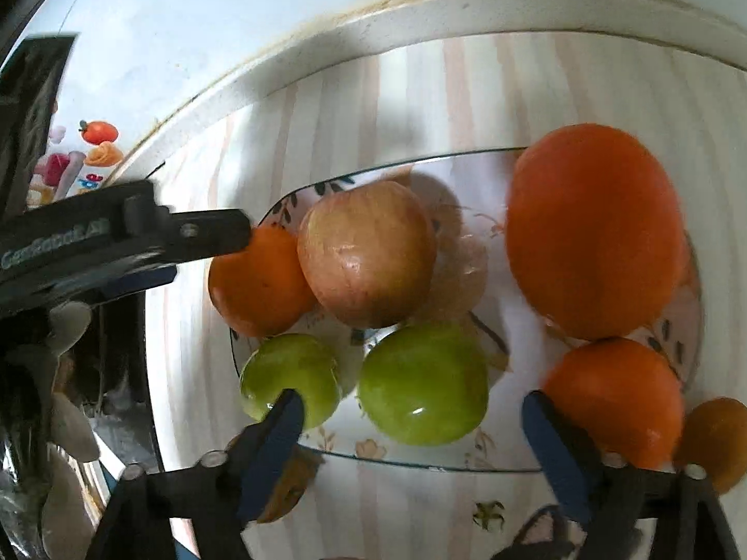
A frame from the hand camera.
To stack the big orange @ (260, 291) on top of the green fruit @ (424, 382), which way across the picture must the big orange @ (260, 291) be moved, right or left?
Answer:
right
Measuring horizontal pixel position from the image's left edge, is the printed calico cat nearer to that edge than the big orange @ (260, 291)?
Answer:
no
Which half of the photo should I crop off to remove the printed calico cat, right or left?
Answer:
right
